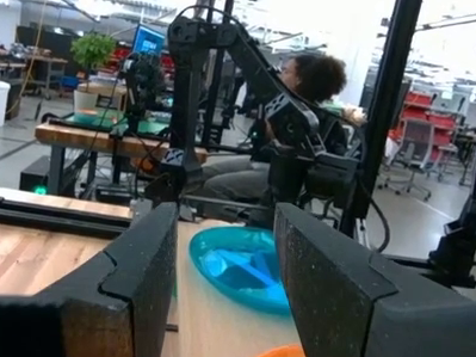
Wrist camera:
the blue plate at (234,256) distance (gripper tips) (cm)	30.0
